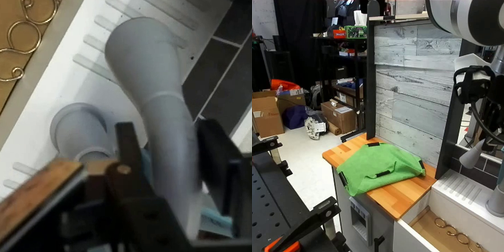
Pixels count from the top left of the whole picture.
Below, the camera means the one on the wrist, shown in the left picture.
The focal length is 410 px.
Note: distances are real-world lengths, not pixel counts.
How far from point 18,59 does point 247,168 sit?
0.35 metres

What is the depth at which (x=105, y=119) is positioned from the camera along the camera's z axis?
37.1 centimetres

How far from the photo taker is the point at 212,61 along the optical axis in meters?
0.35

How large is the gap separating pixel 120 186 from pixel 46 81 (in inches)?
9.59

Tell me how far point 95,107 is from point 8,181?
0.10 m

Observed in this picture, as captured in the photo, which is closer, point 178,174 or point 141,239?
point 141,239

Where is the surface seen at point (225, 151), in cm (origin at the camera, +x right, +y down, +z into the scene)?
(3.4, 0.9, 14.3)

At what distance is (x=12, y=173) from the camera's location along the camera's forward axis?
37.0cm

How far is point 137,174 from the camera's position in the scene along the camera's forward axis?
0.412 feet

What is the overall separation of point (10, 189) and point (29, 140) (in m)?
0.05

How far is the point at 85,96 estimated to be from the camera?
0.36 m

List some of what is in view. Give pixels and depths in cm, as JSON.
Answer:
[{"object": "white sink basin", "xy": [82, 14], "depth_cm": 33.4}]

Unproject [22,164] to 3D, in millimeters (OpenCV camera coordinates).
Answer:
(-93, 35, 369)

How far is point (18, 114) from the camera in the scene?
36.0 centimetres

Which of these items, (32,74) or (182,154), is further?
(32,74)

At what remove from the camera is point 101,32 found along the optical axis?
13.54 inches

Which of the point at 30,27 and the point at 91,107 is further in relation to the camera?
the point at 30,27

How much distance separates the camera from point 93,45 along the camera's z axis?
34.6 centimetres
